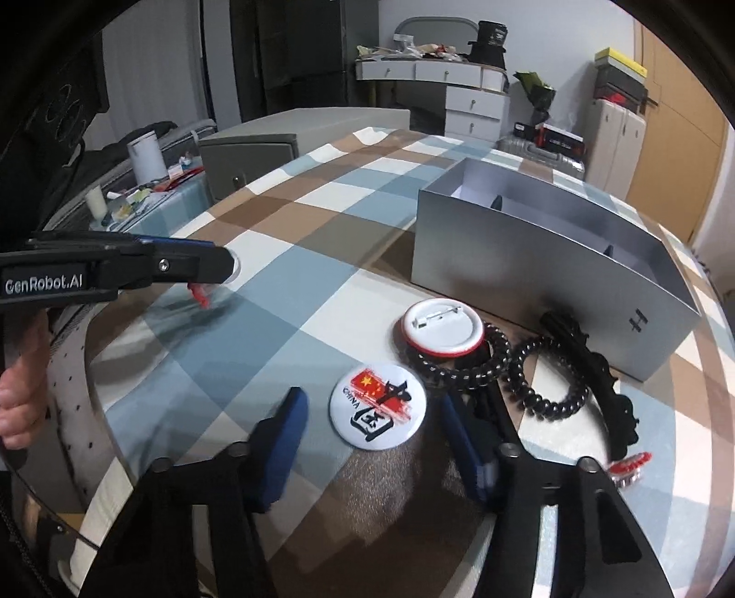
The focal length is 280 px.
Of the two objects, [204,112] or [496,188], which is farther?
[204,112]

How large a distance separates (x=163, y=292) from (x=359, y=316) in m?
0.16

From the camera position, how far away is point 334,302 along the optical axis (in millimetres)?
171

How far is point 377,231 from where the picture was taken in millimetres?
226

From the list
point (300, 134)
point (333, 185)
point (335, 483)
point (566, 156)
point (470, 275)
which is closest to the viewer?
point (335, 483)

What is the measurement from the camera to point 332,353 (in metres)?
0.15

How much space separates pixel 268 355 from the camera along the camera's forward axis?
0.476 feet

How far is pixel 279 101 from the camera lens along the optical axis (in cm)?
175.6

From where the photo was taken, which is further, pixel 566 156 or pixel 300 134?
pixel 566 156

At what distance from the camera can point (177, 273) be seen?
0.10 meters

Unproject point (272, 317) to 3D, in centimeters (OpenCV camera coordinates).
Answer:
(-6.2, -0.1, 16.3)

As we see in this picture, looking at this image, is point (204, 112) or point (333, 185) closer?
point (333, 185)

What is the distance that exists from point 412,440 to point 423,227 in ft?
0.36

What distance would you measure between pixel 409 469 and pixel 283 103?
2600 millimetres

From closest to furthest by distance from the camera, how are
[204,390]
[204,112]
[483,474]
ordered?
[483,474]
[204,390]
[204,112]

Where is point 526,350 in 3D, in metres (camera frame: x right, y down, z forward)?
(0.081, 0.016, 0.137)

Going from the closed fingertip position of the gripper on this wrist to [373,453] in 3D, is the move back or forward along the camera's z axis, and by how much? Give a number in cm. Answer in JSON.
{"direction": "back", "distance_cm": 1.8}

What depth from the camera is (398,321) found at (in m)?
0.16

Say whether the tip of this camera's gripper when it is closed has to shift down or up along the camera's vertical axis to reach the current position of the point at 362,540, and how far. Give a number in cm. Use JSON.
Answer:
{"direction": "down", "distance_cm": 4.9}

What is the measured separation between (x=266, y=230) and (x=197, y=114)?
11.056 ft

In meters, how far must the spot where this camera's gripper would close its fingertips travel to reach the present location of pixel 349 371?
0.02

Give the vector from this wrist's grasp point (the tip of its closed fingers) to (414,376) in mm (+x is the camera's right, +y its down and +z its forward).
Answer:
(18, -9, 6)

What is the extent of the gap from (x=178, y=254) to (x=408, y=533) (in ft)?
0.49

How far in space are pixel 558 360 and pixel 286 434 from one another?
147 mm

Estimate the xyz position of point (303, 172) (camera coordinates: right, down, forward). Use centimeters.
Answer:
(-9.8, -20.0, 34.0)

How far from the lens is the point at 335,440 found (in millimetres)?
115

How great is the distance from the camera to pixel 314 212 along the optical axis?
0.831ft
